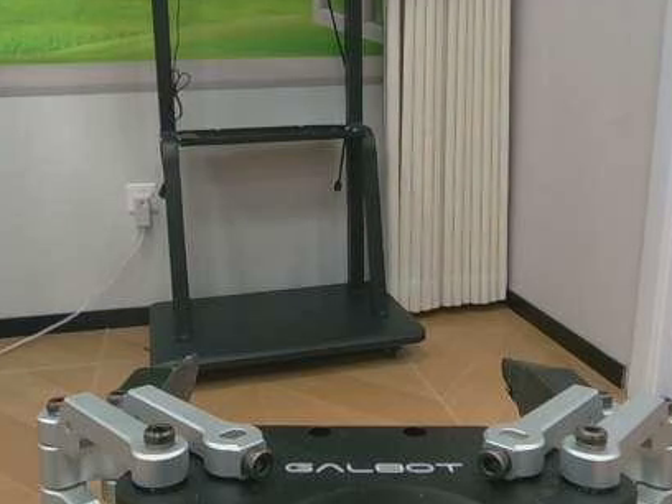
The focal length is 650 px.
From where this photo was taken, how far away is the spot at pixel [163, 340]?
1.64 m
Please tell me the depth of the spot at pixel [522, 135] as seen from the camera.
1.88 m
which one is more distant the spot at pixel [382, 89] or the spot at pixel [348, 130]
the spot at pixel [382, 89]
